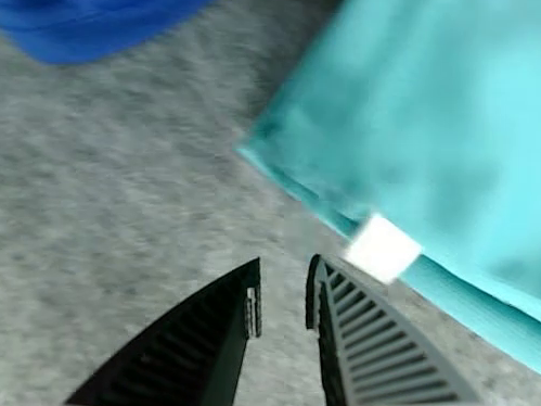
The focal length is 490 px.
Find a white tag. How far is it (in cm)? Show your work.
Pixel: (382, 250)
Edge pixels: (366, 272), (399, 229)
Apparent size = √((399 − 366)² + (272 − 229)²) = 54 px
True size ≈ 1.3 cm
Distance = focal length × true size / apparent size = 490 × 1.3 / 54 = 11.8 cm
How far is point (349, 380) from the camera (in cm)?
9.5
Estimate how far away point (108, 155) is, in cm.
13.9
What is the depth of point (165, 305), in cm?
15.0
